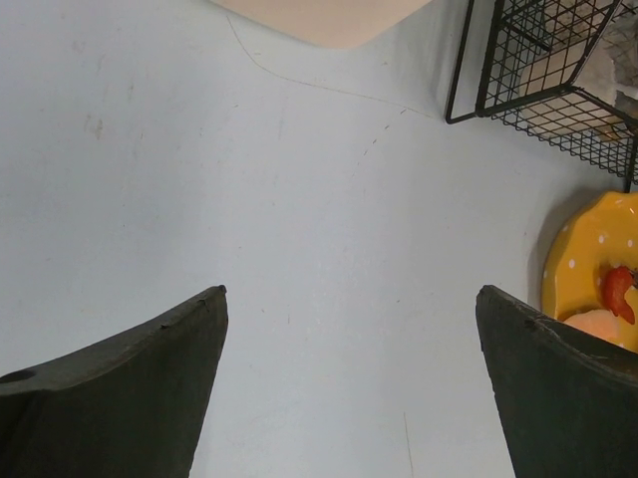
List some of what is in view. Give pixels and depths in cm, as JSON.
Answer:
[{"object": "counter", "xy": [228, 199], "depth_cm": 28.3}]

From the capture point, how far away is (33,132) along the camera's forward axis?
246 millimetres

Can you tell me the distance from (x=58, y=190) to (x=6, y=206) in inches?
1.00

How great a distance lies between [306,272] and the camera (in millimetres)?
304

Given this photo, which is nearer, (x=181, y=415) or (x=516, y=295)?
(x=181, y=415)

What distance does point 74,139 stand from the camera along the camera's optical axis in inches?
9.94

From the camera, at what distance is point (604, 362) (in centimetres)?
7.4

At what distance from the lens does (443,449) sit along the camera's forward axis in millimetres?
354

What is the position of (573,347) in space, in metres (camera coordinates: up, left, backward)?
(-0.022, -0.053, -0.084)

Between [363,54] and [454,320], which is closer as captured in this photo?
[363,54]

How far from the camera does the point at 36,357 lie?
0.251 m

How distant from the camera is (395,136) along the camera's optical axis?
324 mm

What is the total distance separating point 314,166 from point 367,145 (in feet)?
0.148

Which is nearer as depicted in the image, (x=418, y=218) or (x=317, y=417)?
(x=317, y=417)

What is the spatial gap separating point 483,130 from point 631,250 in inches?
8.67

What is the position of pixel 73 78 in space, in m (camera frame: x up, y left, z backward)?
(0.090, 0.137, -0.251)

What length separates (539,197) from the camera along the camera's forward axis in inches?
14.97

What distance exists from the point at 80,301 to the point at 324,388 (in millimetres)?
168
